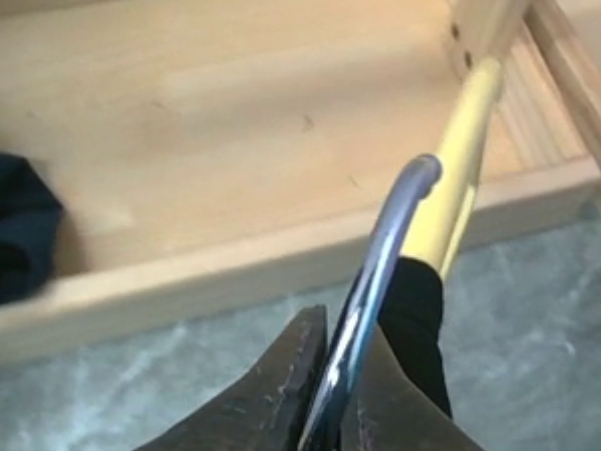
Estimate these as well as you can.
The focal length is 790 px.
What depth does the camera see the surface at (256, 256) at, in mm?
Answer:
388 millimetres
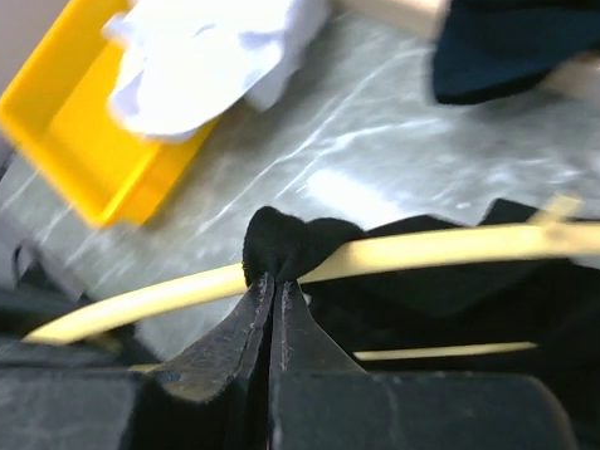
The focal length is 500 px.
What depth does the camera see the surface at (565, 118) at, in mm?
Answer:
383 millimetres
